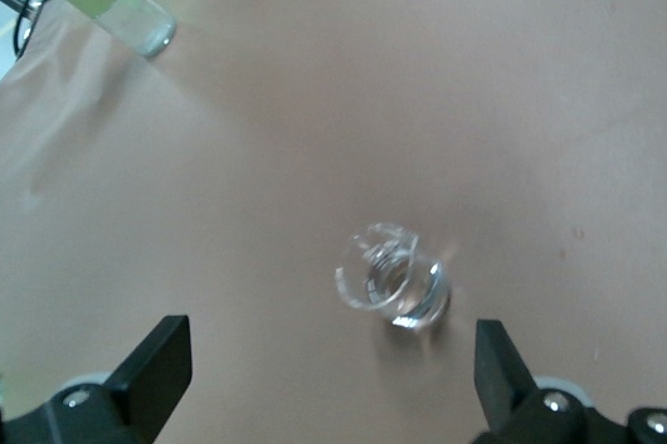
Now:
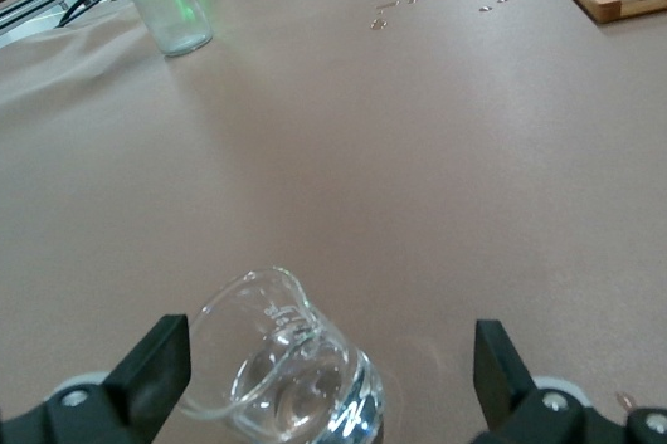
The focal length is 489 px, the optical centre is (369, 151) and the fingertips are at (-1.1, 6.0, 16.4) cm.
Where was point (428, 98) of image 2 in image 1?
[395, 39]
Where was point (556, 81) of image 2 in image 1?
out of view
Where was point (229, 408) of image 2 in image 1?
[371, 309]
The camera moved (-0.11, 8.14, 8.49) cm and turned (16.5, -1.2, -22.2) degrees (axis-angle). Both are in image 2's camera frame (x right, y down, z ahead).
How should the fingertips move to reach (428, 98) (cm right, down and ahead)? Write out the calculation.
Match in image 1: (395, 39)
Lens distortion: small
Without the rotation = (395, 39) rotated by (-16.5, 1.2, 22.2) degrees = (417, 198)
Disparity in y = 198 - 98 = 100 px
Pixels from centre = 198 - 151 = 47 px
Depth = (focal length × move down - pixels from centre × move ahead) / disparity = (489 × 8.14 - 47 × 8.49) / 100 = (3980.46 - 399.03) / 100 = 3581.43 / 100 = 35.8 cm
Right of the camera = (x - centre x) × depth / focal length = (428 - 369) × 35.8 / 489 = 4.3 cm
Down from the camera = (y - centre y) × depth / focal length = (98 - 151) × 35.8 / 489 = -3.9 cm
Offset = (right, down, depth) - fingertips = (4.3, -3.9, 35.8) - (-1.1, 6.0, 16.4) = (5.4, -9.9, 19.4) cm
Would the fingertips close on that exact spot? no
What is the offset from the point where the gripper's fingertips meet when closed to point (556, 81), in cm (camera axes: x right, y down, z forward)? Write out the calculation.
Match in image 1: out of view, so can't triangulate
Depth by eye ≈ 32.9 cm
Right of the camera = (x - centre x) × depth / focal length = (556 - 369) × 32.9 / 489 = 12.6 cm
Down from the camera = (y - centre y) × depth / focal length = (81 - 151) × 32.9 / 489 = -4.7 cm
Offset = (right, down, depth) - fingertips = (12.6, -4.7, 32.9) - (-1.1, 6.0, 16.4) = (13.7, -10.7, 16.5) cm
Would the fingertips close on that exact spot? no
